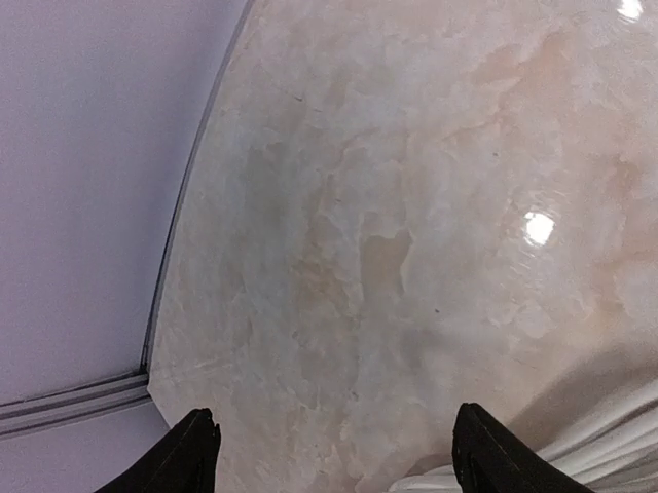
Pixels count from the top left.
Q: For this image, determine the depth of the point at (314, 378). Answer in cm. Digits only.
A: 21.7
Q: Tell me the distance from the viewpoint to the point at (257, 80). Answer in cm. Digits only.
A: 23.6
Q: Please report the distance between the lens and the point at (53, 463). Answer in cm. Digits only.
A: 28.3
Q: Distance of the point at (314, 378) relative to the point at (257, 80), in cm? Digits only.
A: 20.5
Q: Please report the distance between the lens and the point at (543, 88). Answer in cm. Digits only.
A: 12.7
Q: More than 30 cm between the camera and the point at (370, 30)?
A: no
